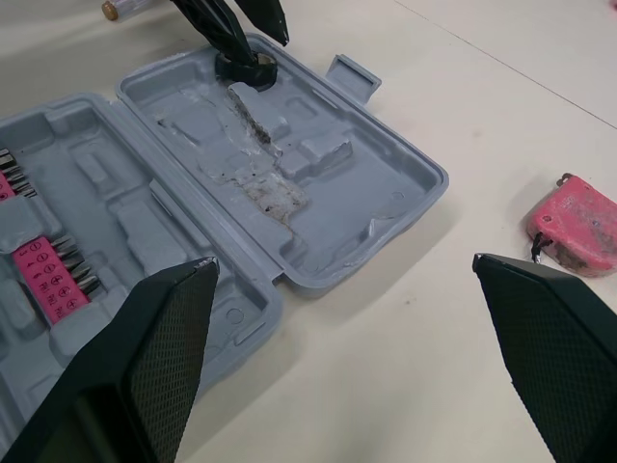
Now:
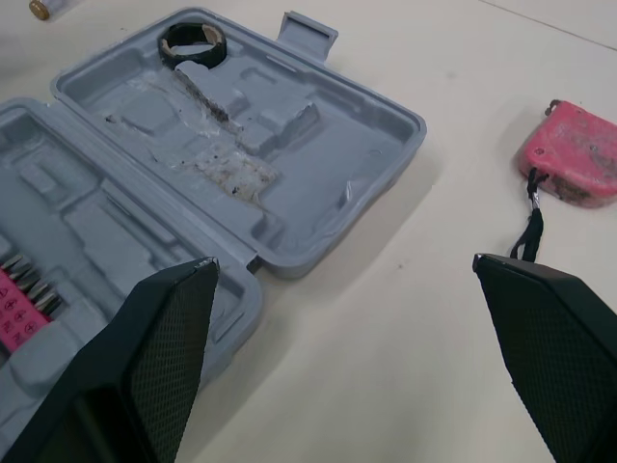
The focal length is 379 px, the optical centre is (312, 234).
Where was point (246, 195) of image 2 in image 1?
[277, 215]
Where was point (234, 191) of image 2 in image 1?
[267, 209]
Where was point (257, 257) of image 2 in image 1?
[283, 274]
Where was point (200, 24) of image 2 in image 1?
[256, 51]
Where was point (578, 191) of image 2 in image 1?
[577, 260]
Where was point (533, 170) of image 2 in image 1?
[539, 234]
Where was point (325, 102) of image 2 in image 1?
[359, 141]
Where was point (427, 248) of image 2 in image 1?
[434, 290]
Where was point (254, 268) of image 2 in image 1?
[276, 283]
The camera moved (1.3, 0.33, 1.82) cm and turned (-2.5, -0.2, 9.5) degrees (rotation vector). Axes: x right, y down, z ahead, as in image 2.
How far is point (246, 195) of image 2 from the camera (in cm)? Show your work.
Same point in image 1: (277, 215)
Lens distortion: small
With the camera's turn undone = (277, 215) rotated by (2.5, 0.2, -9.5) degrees = (274, 204)
Disparity in x = 274 - 246 = 28 px
Pixels from centre = 274 - 312 = -38 px
Depth = (focal length * move right - pixels from centre * move ahead) / disparity = (379 * 1.3 - (-38) * 1.82) / 28 = (492.7 - (-69.16)) / 28 = 561.86 / 28 = 20.1 cm
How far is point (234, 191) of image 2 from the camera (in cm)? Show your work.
Same point in image 1: (267, 209)
Lens distortion: small
With the camera's turn undone = (267, 209) rotated by (2.5, 0.2, -9.5) degrees = (263, 200)
Disparity in x = 263 - 234 = 29 px
Pixels from centre = 263 - 312 = -49 px
Depth = (focal length * move right - pixels from centre * move ahead) / disparity = (379 * 1.3 - (-49) * 1.82) / 29 = (492.7 - (-89.18)) / 29 = 581.88 / 29 = 20.1 cm
